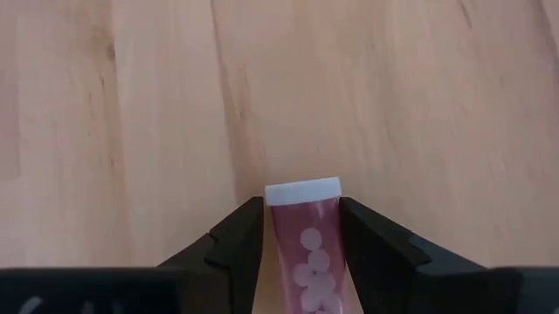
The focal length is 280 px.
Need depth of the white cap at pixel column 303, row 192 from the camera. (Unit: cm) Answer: Close to 9.7 cm.
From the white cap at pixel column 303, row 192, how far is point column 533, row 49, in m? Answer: It's about 0.113 m.
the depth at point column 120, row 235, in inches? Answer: Roughly 4.6 in from the viewpoint.
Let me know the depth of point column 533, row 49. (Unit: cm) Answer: It's 11.5 cm away.
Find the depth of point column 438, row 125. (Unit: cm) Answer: Approximately 11.4 cm.
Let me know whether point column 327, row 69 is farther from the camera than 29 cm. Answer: no
